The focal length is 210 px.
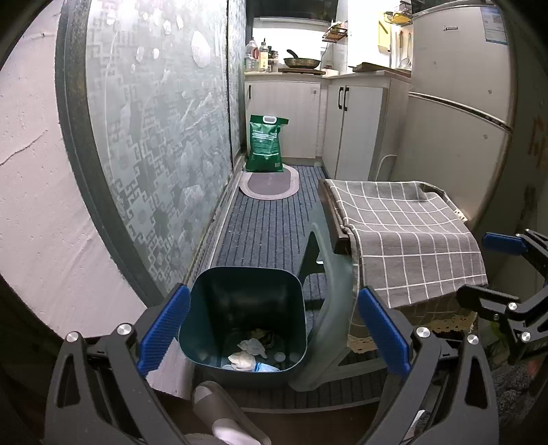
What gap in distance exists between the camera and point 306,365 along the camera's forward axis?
368 mm

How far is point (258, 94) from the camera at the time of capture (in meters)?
1.272

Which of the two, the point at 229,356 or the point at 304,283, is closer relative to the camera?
the point at 229,356

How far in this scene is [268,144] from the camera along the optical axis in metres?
1.401

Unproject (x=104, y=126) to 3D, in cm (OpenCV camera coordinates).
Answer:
(-25.4, -15.2, 21.4)

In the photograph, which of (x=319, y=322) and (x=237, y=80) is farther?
(x=237, y=80)

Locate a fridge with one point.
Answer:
(459, 113)

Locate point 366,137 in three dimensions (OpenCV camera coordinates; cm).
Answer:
(36.9, -35.1, 71.1)

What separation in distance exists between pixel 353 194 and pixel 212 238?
59.7 cm

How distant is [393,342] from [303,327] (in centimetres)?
31.2

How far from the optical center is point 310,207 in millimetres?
1144

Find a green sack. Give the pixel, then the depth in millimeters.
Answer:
(265, 144), 1395 millimeters

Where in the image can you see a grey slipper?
(219,407)

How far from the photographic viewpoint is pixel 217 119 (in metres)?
0.799

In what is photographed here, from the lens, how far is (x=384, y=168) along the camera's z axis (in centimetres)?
66.8

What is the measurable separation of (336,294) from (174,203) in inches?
17.27

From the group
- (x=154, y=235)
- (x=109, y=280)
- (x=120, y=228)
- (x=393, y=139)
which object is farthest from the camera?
(x=393, y=139)

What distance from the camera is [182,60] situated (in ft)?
1.290

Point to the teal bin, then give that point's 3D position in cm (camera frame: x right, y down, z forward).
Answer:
[245, 287], at (-6.1, 14.1, 47.0)

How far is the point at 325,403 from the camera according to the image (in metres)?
0.402

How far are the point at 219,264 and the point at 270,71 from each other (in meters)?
1.380
